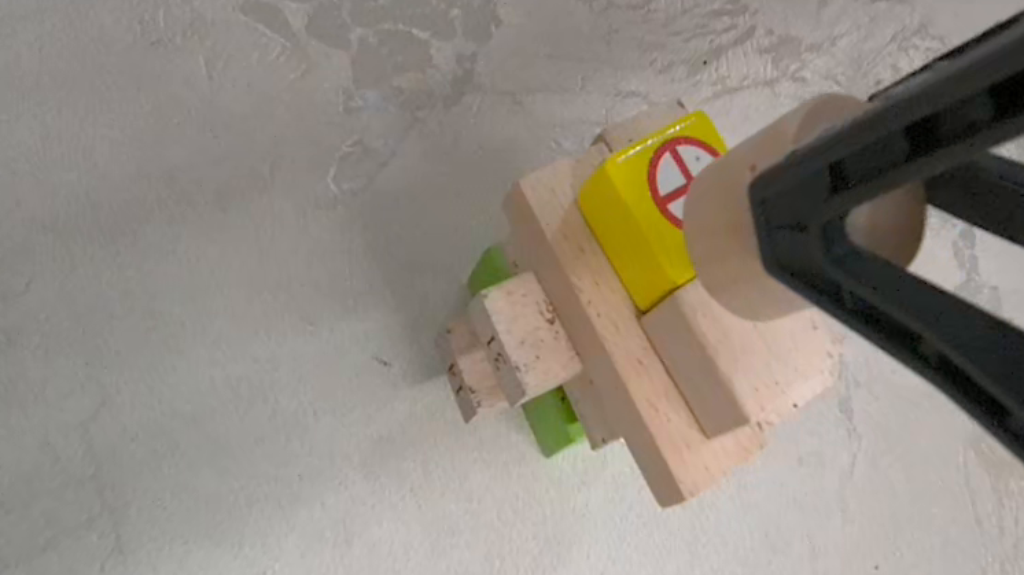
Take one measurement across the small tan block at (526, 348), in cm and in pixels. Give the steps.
True size ≈ 2.5 cm
Endpoints: (496, 286), (547, 389)
Size in pixels = √((547 − 496)² + (389 − 286)²) = 115 px
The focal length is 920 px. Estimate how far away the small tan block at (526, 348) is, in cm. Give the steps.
Distance = focal length × true size ÷ size in pixels = 920 × 2.5 ÷ 115 = 20.0 cm
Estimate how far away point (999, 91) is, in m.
0.096
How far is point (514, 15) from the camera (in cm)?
33.8
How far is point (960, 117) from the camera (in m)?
0.104
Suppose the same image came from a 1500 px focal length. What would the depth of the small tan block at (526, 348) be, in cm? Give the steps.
Distance = focal length × true size ÷ size in pixels = 1500 × 2.5 ÷ 115 = 32.6 cm
